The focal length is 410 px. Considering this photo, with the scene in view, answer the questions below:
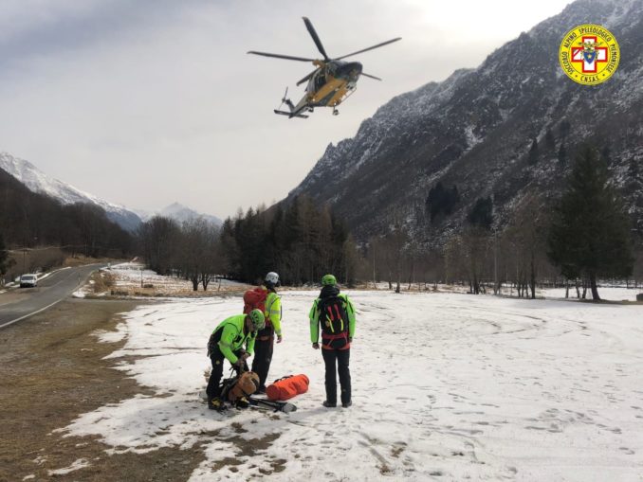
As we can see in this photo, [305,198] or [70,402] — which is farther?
[305,198]

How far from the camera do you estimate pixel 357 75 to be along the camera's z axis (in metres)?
24.1

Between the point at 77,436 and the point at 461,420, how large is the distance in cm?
581

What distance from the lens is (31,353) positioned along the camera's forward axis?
12664 mm

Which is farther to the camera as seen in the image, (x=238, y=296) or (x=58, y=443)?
(x=238, y=296)

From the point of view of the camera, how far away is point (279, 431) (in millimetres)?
6168

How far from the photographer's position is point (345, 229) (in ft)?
230

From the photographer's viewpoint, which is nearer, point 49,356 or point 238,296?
point 49,356

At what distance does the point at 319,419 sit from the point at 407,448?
5.34 ft

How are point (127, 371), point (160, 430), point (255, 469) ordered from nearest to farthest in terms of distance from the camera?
1. point (255, 469)
2. point (160, 430)
3. point (127, 371)

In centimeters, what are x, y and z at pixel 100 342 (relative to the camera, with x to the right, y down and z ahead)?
(-776, 356, 1452)

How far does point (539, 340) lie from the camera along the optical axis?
15.6m

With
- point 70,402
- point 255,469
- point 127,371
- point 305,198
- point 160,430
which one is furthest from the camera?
point 305,198

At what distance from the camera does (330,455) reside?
5.29m

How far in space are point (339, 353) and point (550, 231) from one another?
37.9m

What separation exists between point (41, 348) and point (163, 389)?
7.83 metres

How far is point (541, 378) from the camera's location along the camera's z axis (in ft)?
31.9

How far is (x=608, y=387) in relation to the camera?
8883 mm

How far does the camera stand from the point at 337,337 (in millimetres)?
7430

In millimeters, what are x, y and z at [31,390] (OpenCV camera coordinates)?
(-5899, 3051, 8438)

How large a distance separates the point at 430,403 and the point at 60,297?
132 feet

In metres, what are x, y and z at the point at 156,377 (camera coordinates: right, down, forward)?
(-3.83, 3.16, 9.60)

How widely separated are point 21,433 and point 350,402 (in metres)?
5.12
